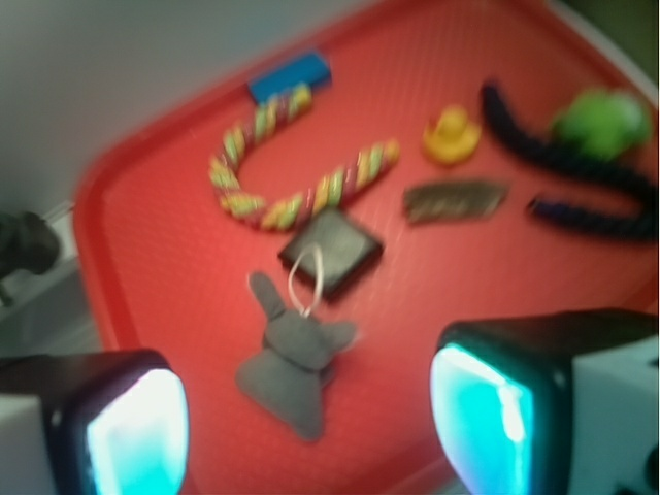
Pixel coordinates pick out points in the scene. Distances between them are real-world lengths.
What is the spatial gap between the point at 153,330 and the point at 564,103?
32.4 cm

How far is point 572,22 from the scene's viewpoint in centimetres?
23.6

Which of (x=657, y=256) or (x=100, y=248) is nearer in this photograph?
(x=657, y=256)

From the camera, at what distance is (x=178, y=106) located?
0.893ft

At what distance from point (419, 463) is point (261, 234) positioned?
0.527 ft

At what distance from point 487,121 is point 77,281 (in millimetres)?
323

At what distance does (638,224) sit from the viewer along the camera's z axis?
18.1cm

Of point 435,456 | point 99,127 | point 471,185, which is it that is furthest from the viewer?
point 99,127

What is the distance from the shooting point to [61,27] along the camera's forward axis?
0.204 meters

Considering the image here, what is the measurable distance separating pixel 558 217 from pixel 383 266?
106mm

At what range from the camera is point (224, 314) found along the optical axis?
0.711 ft

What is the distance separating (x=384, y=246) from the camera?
19.9 cm

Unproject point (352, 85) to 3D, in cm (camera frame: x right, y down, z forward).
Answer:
(3.0, -12.8, 25.7)

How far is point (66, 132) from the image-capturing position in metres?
0.252

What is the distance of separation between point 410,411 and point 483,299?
0.075 meters

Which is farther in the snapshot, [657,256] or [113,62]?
[113,62]

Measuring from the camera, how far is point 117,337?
0.691ft

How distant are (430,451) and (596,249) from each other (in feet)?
0.499

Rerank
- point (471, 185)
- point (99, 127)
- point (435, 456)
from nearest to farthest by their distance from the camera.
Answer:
point (435, 456), point (471, 185), point (99, 127)

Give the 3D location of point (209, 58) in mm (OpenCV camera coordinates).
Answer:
(-83, -156, 265)

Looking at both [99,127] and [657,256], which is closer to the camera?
[657,256]

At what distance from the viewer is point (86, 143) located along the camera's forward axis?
0.265 metres

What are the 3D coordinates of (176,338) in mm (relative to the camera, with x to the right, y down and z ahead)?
(-88, 56, 217)
